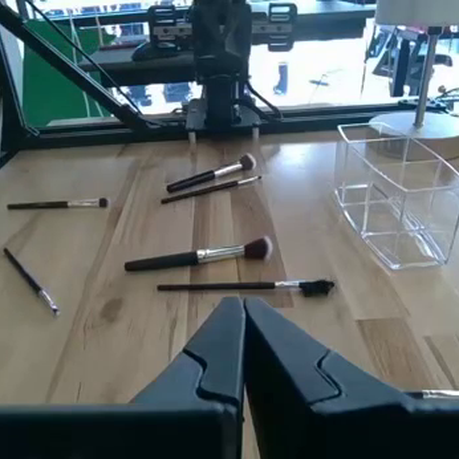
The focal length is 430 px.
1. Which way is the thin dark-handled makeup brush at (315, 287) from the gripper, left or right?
It's right for the thin dark-handled makeup brush at (315, 287).
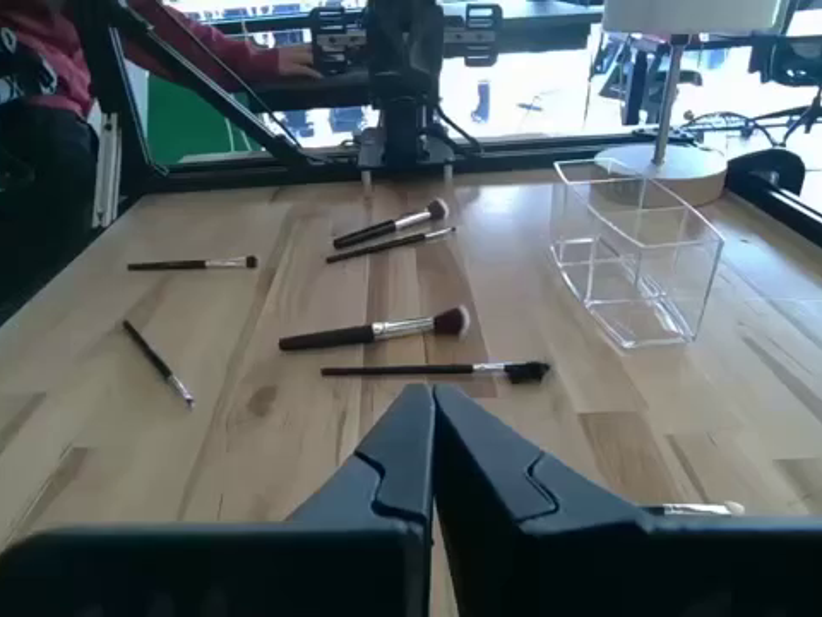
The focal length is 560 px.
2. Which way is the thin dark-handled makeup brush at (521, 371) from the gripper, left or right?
It's right for the thin dark-handled makeup brush at (521, 371).
